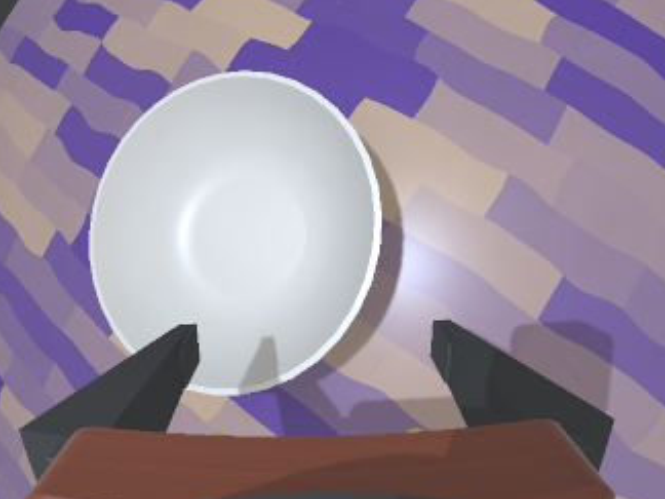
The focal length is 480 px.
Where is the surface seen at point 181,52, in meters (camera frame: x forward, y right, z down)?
(0.276, -0.096, -0.126)

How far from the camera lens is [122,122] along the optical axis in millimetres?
282

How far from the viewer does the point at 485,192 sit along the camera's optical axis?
22.3 cm

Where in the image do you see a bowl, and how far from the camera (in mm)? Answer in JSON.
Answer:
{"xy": [237, 228], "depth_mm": 249}

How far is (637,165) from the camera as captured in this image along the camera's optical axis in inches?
8.05

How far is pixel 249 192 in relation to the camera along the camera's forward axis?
0.249 metres

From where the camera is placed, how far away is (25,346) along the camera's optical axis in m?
0.286

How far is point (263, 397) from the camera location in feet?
0.786

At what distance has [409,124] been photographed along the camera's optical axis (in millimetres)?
236

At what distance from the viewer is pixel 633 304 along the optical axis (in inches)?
7.84

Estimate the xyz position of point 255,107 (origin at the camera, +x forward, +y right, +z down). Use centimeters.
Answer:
(23.0, -3.9, -7.1)
